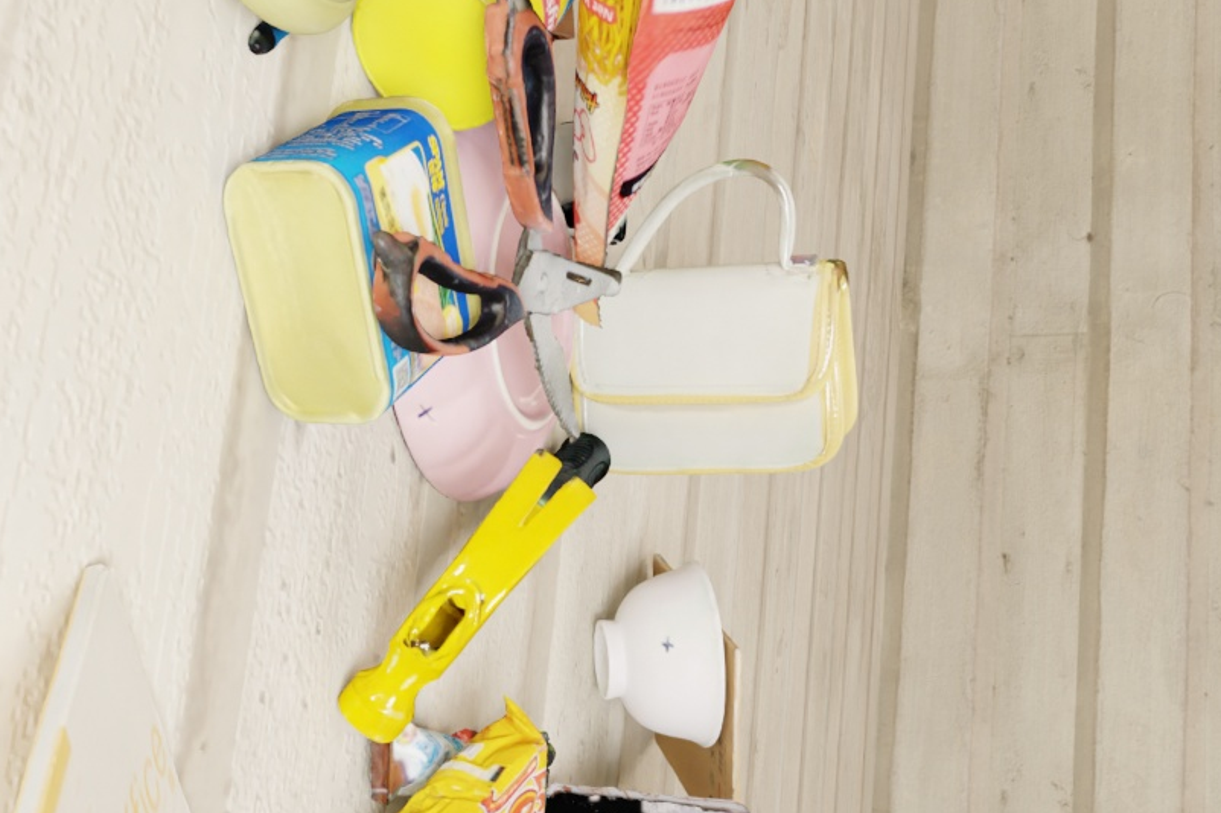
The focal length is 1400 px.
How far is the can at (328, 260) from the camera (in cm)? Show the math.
Opposite edges: (348, 102), (348, 424)
Physical size ≈ 11.9 cm
Size in pixels = 424 − 102 = 322 px
Depth = focal length × physical size ÷ size in pixels = 1400 × 11.9 ÷ 322 = 51.7 cm
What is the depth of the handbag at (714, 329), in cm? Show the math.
Opposite edges: (720, 161), (720, 474)
Physical size ≈ 18.0 cm
Size in pixels = 474 − 161 = 313 px
Depth = focal length × physical size ÷ size in pixels = 1400 × 18.0 ÷ 313 = 80.5 cm
